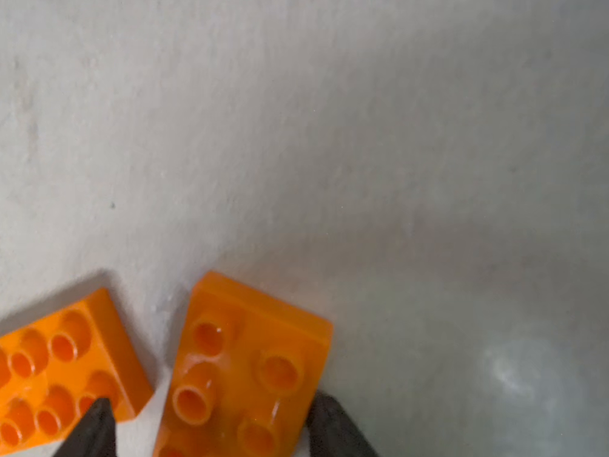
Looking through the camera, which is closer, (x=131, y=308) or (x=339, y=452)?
(x=339, y=452)

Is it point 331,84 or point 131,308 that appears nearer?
point 331,84

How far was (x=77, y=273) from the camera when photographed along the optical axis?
107 millimetres

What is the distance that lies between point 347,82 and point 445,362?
0.058 m

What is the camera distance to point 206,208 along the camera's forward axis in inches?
3.81

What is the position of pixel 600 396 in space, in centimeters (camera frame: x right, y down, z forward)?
(5.4, 2.9, 9.5)

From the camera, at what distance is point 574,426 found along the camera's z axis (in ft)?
0.317

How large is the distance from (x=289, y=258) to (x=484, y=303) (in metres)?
0.039

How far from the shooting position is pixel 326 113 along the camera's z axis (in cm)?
8.8

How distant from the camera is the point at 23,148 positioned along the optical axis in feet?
0.329

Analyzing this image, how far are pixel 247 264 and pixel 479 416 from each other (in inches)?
2.23

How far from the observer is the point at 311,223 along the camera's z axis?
0.308ft

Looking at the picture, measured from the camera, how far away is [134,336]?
0.356 feet

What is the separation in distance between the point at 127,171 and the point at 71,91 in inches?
0.98

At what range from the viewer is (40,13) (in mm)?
90

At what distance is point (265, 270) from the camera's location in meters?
0.098

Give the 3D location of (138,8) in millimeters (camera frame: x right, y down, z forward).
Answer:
(-39, -48, 87)

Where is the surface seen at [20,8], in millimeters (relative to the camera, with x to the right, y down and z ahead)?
(-74, -54, 91)

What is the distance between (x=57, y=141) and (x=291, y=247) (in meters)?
0.068

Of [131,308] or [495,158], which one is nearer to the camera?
[495,158]

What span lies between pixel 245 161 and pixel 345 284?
1.33 inches
